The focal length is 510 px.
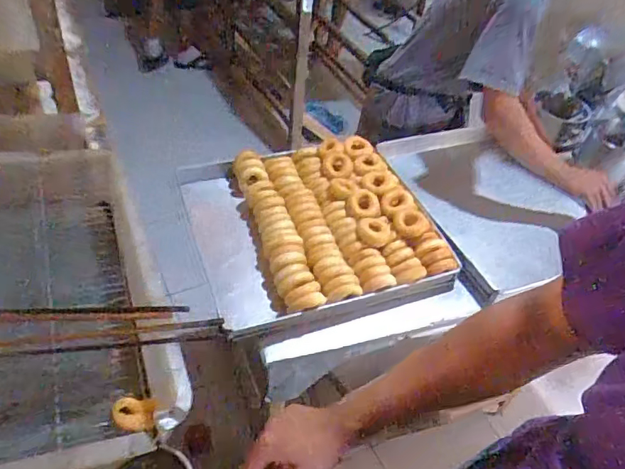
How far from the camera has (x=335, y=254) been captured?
1014 mm

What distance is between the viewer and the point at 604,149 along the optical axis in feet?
6.812

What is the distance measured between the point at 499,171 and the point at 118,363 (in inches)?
43.46

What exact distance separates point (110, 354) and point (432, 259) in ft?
2.055

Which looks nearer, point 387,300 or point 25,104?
point 387,300

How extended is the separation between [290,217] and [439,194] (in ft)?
1.592

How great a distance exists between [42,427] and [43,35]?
0.707 m

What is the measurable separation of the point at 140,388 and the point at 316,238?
1.444 feet

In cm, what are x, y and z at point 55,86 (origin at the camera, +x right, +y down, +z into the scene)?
(-55.4, -31.9, 108.8)

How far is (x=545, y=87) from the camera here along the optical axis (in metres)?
2.422

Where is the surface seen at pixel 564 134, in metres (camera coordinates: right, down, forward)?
(1.266, -0.502, 2.542)

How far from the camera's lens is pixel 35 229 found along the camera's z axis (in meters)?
0.994

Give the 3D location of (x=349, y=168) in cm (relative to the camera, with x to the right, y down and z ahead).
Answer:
(8.6, -15.5, 119.4)

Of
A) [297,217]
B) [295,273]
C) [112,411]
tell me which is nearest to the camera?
[112,411]

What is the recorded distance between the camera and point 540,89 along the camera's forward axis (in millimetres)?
2427

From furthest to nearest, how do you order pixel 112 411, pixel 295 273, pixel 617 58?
pixel 617 58, pixel 295 273, pixel 112 411

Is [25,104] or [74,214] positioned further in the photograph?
[25,104]

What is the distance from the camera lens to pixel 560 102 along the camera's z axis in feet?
8.144

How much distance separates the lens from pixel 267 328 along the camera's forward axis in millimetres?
916

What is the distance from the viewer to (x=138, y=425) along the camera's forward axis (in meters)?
0.784

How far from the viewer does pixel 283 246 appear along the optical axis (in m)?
1.018

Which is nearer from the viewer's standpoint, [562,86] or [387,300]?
[387,300]

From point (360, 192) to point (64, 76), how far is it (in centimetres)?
68.0
